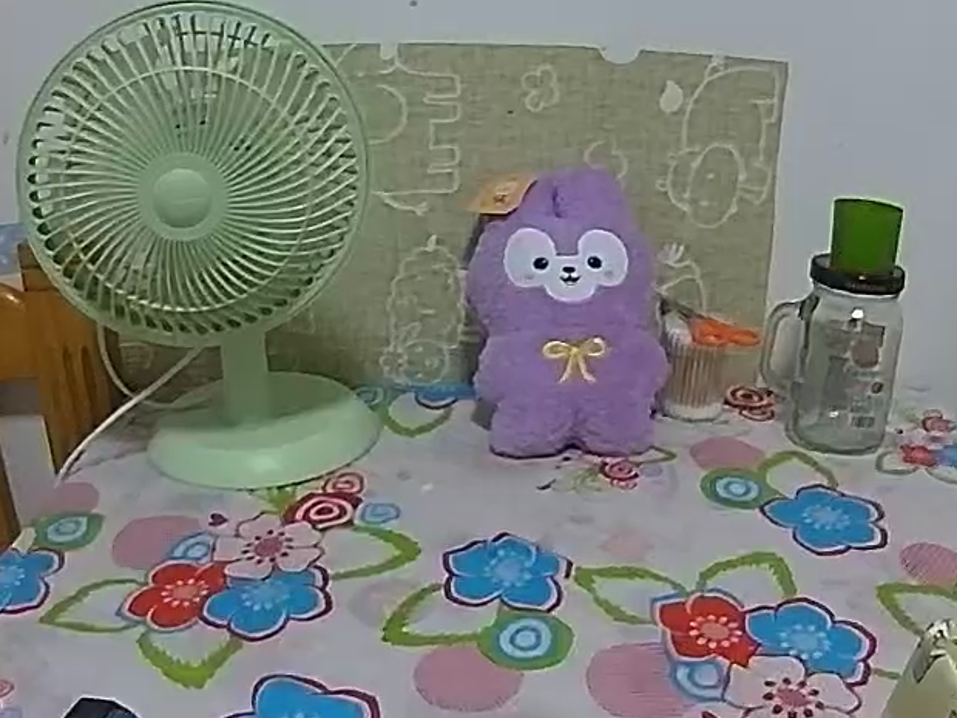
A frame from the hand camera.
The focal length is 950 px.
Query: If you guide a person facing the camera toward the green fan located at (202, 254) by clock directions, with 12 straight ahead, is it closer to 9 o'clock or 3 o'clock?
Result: 3 o'clock
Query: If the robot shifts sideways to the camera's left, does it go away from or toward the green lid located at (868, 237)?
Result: away from
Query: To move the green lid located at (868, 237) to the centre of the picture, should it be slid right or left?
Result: left
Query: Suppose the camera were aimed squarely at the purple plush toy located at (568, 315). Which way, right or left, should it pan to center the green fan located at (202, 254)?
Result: left
